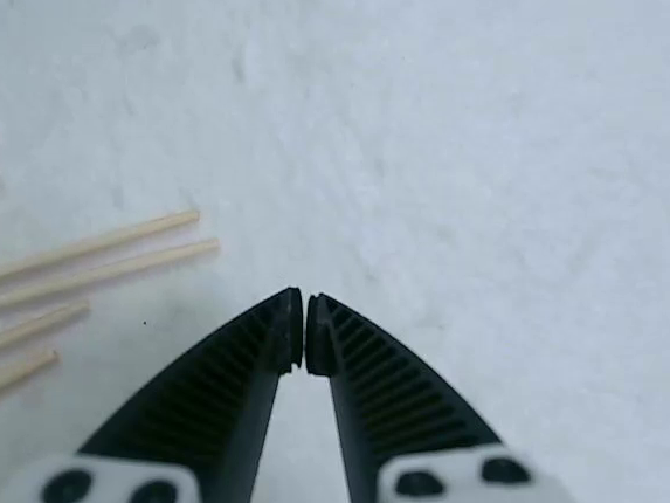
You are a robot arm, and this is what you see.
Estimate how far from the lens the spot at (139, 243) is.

The estimated depth of the spot at (139, 243) from the camera is 19.6 centimeters.

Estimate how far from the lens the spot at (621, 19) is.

The estimated depth of the spot at (621, 19) from the camera is 20.5 centimeters.

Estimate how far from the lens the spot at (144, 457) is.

The estimated depth of the spot at (144, 457) from the camera is 8.0 centimeters.

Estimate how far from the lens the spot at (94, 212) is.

The estimated depth of the spot at (94, 212) from the camera is 19.8 centimeters.

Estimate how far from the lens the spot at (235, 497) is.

The estimated depth of the spot at (235, 497) from the camera is 8.8 centimeters.

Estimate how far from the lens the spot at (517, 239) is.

The estimated depth of the spot at (517, 239) from the camera is 19.4 centimeters.

